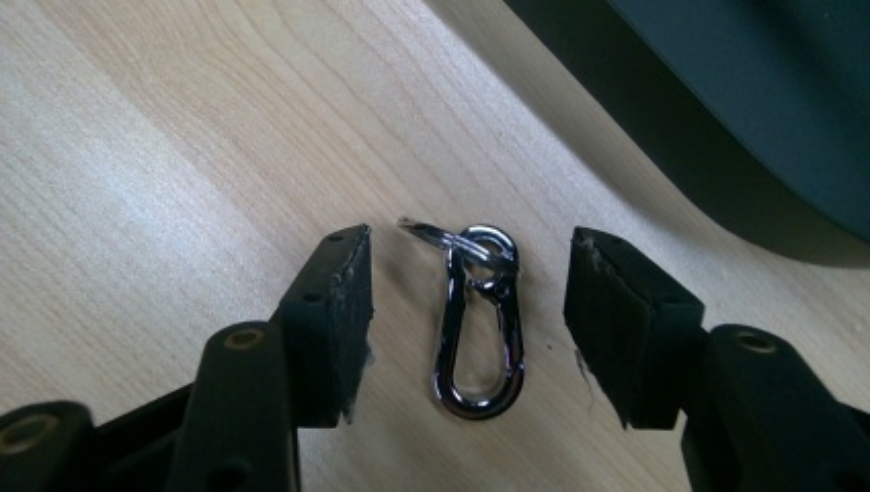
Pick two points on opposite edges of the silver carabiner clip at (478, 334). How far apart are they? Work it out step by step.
True span ≈ 4.7 cm
Edges: (457, 234), (495, 414)
Span in pixels = √((495 - 457)² + (414 - 234)²) = 184 px
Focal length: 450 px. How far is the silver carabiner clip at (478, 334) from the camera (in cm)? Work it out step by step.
Distance from the camera = focal length × true span / span in pixels = 450 × 4.7 / 184 = 11.5 cm
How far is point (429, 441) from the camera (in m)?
0.114
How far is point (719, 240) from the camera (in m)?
0.123
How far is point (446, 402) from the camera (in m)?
0.112
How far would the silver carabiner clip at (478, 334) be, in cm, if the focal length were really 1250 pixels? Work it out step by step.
Distance from the camera = focal length × true span / span in pixels = 1250 × 4.7 / 184 = 31.9 cm
